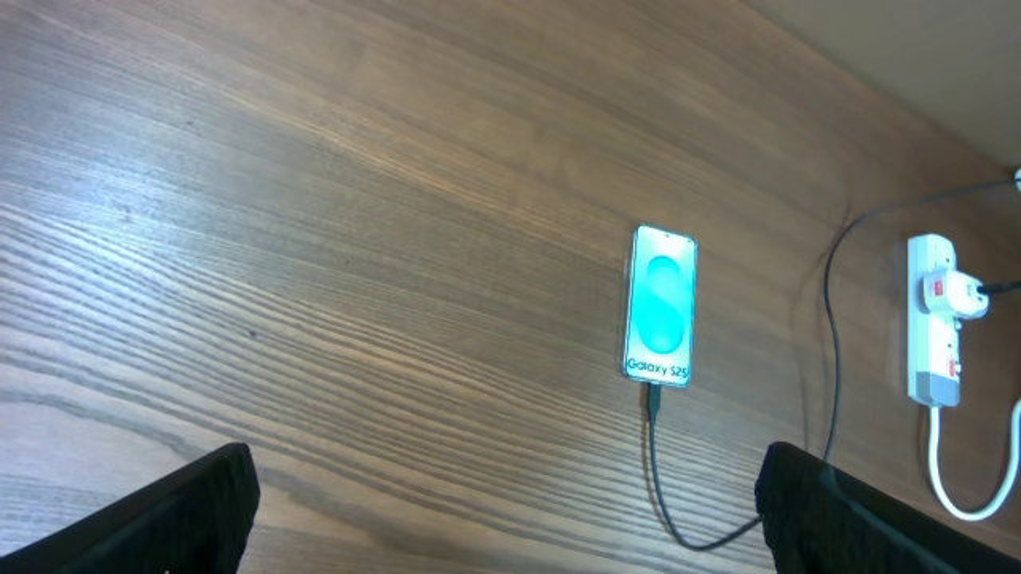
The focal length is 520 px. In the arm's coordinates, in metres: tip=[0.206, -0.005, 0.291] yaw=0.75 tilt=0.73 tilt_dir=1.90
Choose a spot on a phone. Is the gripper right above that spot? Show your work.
Phone: pixel (664, 249)
Spot straight below the gripper: (364, 410)
Offset right in the image ≈ 0.267 m
Offset up in the image ≈ 0.149 m
Image right, in the arm's axes = (cos(yaw), sin(yaw)) = (cos(0.75), sin(0.75)) = (0.732, 0.682)
Image up, in the arm's axes = (-sin(yaw), cos(yaw)) = (-0.682, 0.732)
Move = offset right · image right + offset up · image up = 0.267 · (0.732, 0.682) + 0.149 · (-0.682, 0.732) = (0.094, 0.291) m
New position = tip + move = (0.206, -0.005) + (0.094, 0.291) = (0.300, 0.286) m
Length of the move = √(0.094² + 0.291²) = 0.306 m
Lined up (within 0.02 m)? 0.306 ≥ 0.02, so no
